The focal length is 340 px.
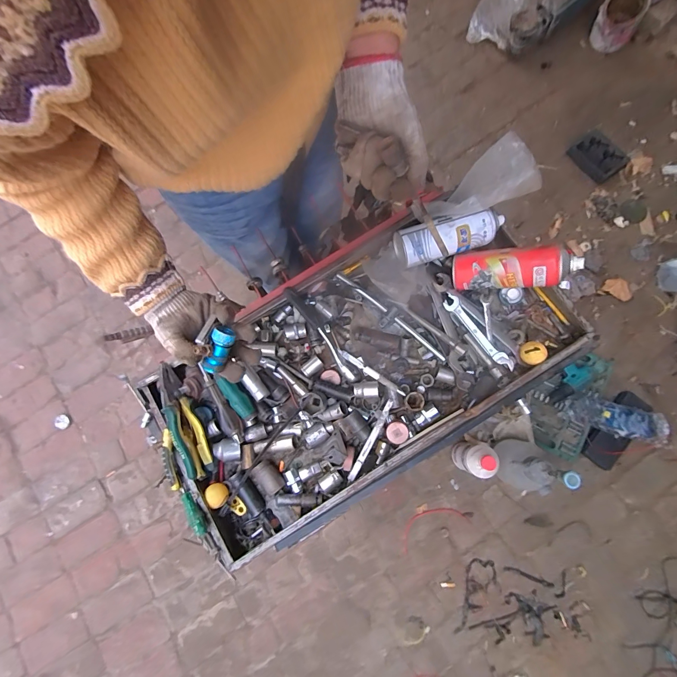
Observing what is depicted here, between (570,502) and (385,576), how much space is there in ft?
2.218

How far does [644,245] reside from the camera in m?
1.315

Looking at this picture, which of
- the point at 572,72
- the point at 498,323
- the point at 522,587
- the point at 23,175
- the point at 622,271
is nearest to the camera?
the point at 23,175

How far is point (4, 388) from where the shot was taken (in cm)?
131.5

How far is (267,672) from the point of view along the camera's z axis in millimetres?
1064

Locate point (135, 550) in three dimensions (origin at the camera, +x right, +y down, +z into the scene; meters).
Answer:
(-0.682, 0.709, 1.151)

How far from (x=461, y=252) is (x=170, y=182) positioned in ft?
1.507

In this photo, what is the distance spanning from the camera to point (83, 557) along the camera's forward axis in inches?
44.98

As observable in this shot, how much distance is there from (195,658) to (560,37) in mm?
2615

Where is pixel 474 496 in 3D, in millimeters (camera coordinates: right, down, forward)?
(467, 545, 1181)

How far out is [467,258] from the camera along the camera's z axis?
571 millimetres

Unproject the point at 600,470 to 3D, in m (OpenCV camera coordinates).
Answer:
(0.893, 0.448, 1.167)

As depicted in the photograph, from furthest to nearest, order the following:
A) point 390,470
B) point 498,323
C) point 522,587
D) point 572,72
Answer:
point 572,72 > point 522,587 > point 498,323 > point 390,470

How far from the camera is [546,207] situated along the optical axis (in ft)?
4.430

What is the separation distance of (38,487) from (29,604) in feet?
1.154

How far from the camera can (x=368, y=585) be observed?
112.2 centimetres

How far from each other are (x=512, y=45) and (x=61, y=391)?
7.259ft

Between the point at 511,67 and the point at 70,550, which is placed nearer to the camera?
the point at 70,550

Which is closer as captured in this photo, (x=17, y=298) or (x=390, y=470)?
(x=390, y=470)

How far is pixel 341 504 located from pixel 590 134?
1656 millimetres

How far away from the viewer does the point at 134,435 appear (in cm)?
128.8

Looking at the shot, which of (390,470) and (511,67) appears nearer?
(390,470)

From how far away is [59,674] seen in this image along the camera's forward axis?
1.053 metres
